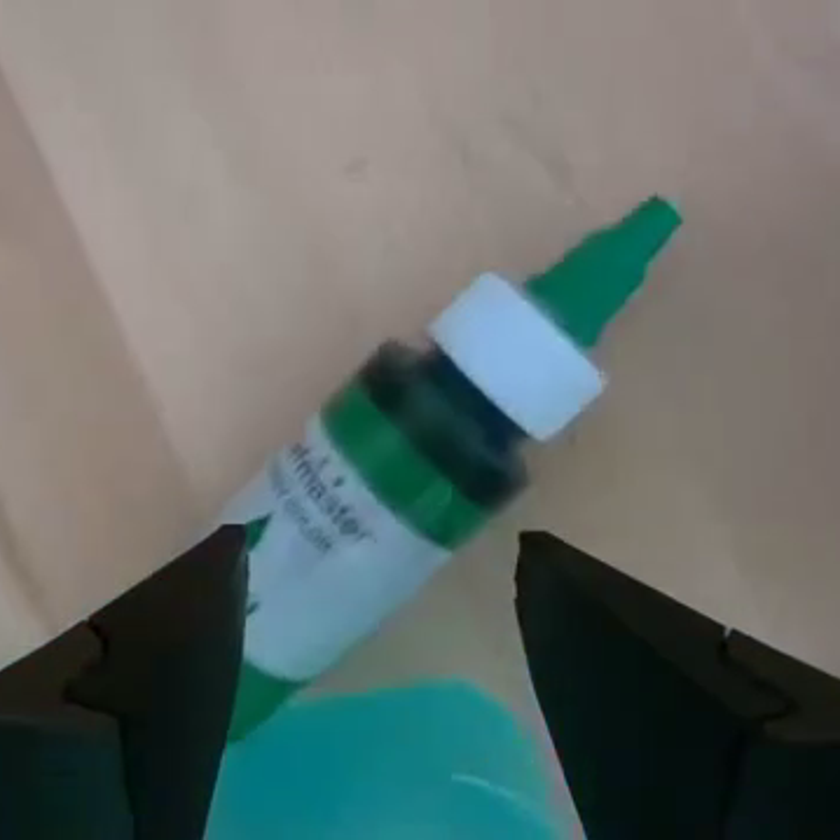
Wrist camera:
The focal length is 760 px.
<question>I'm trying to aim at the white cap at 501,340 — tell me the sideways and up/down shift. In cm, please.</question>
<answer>Right: 1.9 cm and up: 2.9 cm.</answer>
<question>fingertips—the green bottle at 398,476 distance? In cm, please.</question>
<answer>1.4 cm.</answer>
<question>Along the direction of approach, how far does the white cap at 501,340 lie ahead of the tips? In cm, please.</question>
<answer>1.4 cm.</answer>
